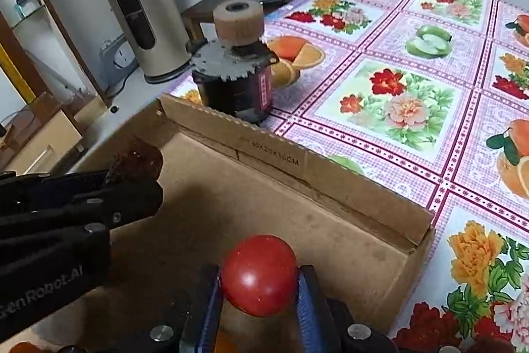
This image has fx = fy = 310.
A laser rangefinder at the camera fires one pulse that strikes both the red tomato at (258, 273) and the tan roller. Does the reflection off the red tomato at (258, 273) come back earlier?
Yes
Which of the tan roller or the red tomato at (258, 273) would a wiper moving upward from the image's bottom border reach sooner?
The red tomato
With pixel rows counted downward from the top edge, which has the larger row number, the tan roller or the red tomato at (258, 273)?
The red tomato
